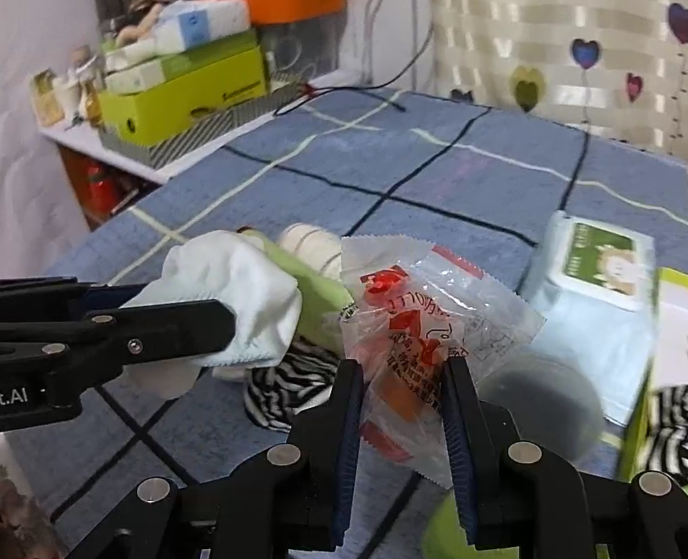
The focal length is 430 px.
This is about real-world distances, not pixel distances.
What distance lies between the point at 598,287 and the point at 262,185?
0.374 metres

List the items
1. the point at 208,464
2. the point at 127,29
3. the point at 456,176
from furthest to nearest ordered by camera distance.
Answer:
the point at 127,29, the point at 456,176, the point at 208,464

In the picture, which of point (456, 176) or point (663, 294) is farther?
point (456, 176)

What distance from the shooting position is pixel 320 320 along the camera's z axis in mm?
268

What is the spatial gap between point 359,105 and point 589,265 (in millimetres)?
502

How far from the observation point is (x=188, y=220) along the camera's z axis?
44.4 cm

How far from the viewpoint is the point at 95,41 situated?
0.897m

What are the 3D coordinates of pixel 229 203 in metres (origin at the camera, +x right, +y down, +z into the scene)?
(-0.128, -0.083, 0.462)

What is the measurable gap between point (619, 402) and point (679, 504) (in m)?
0.182

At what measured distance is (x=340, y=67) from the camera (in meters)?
0.861

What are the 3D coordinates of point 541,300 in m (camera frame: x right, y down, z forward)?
(0.120, 0.014, 0.243)

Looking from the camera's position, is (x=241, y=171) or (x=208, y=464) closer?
(x=208, y=464)

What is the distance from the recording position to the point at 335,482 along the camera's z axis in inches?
3.04

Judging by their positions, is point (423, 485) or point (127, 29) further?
point (127, 29)

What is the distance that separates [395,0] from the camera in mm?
700

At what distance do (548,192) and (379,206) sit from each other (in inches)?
7.39

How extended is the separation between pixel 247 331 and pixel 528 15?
0.627m

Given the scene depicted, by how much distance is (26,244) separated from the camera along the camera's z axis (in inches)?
38.11

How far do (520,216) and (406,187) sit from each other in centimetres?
12.4

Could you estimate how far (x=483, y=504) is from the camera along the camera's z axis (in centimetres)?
6.8

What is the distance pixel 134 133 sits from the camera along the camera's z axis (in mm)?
586

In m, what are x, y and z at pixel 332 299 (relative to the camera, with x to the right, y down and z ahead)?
(-0.007, 0.012, 0.263)

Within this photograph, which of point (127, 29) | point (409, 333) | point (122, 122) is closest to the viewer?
point (409, 333)
